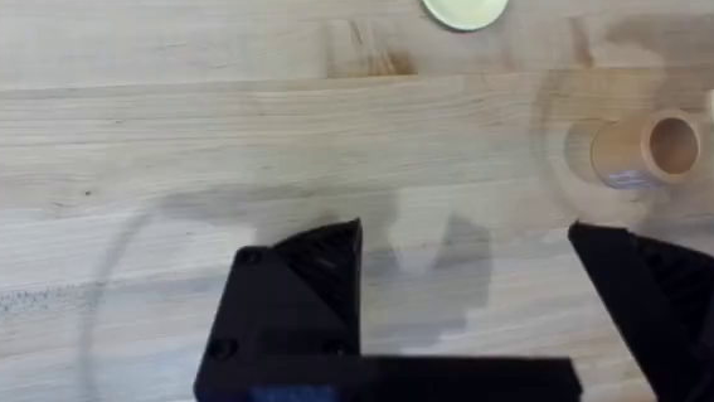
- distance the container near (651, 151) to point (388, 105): 220 millimeters
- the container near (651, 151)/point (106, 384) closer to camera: Point (106, 384)
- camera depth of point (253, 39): 350 millimeters
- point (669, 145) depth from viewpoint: 362 millimeters
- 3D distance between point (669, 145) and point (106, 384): 461 millimeters
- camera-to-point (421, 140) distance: 372 millimeters
